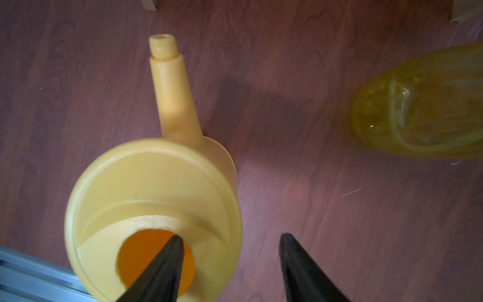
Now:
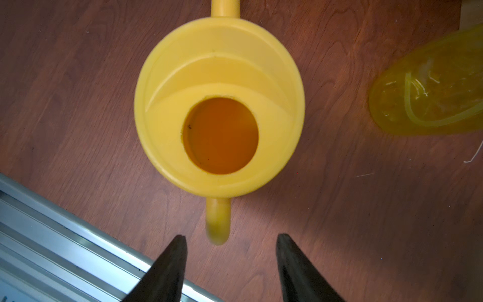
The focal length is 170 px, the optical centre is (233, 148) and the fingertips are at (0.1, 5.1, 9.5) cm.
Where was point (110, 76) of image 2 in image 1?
[77, 134]
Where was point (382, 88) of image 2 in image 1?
[366, 99]
